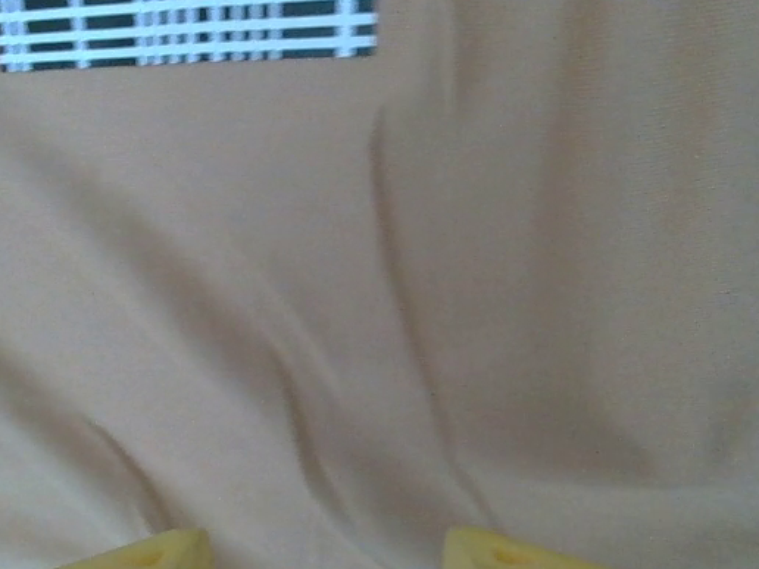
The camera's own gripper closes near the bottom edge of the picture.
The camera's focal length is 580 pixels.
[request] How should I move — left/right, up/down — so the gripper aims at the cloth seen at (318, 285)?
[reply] Left: 1 mm, up: 33 mm
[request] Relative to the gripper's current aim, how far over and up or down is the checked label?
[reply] Left: 26 mm, up: 78 mm
